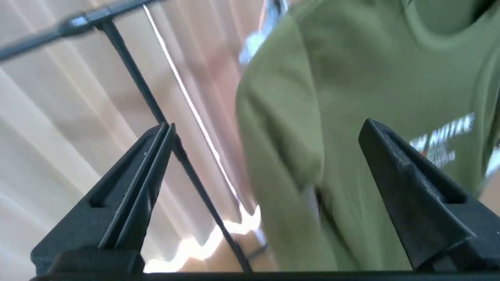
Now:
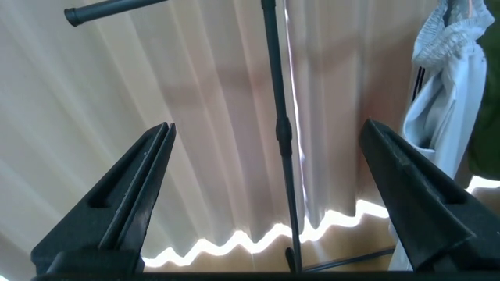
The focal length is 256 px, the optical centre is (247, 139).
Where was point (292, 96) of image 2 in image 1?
[190, 106]
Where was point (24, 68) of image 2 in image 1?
out of view
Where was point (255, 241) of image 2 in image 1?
[202, 244]
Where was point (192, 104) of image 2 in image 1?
[96, 134]
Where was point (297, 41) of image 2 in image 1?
[177, 59]
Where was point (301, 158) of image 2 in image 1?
[217, 157]
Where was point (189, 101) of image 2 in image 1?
[92, 133]
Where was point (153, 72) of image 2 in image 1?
[45, 114]
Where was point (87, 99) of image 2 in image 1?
out of view
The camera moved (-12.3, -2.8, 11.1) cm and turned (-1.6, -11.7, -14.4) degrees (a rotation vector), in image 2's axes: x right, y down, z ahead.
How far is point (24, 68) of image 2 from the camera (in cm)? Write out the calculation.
Same point in image 1: out of view, so can't triangulate
Depth by eye: about 63.9 cm
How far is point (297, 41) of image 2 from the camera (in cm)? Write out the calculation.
Same point in image 1: (177, 59)
Lens distortion: small
With the camera's turn undone = (177, 59) rotated by (1.6, 11.7, 14.4) degrees = (252, 45)
Disparity in x = 252 - 297 = -45 px
Pixels from centre = 252 - 247 = 5 px
Depth = (focal length * move right - pixels from centre * move ahead) / disparity = (256 * (-12.3) - 5 * 11.1) / (-45) = (-3148.8 - 55.5) / (-45) = -3204.3 / (-45) = 71.2 cm
